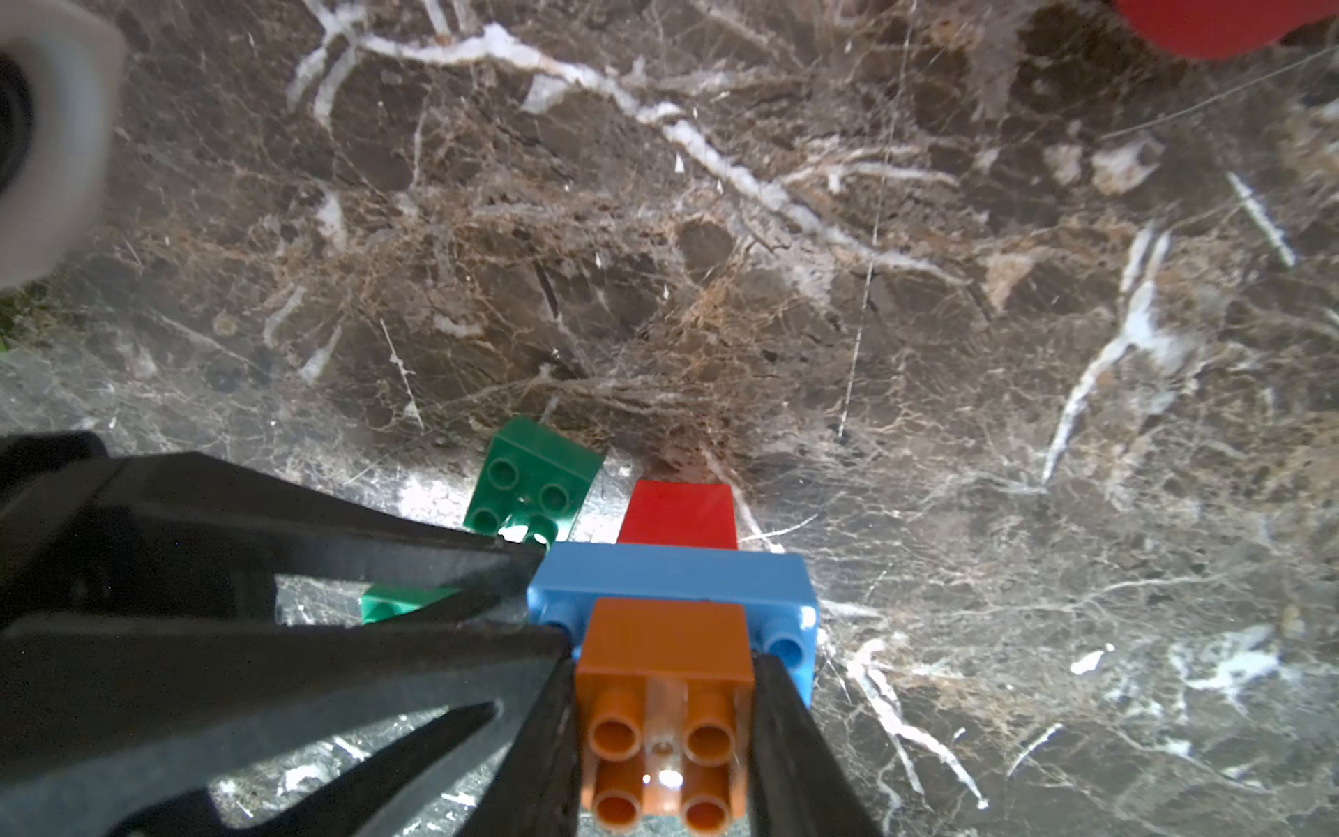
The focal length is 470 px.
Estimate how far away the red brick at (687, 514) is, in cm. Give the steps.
Actual size ≈ 3.3 cm
Opposite edges: (627, 511), (736, 517)
Size in the image = √((736 - 627)² + (517 - 511)²) = 109 px
Distance from the camera = focal length · actual size / size in the image = 470 · 3.3 / 109 = 14.2 cm
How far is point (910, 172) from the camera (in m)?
0.129
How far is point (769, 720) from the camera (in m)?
0.076
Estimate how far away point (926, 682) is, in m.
0.170
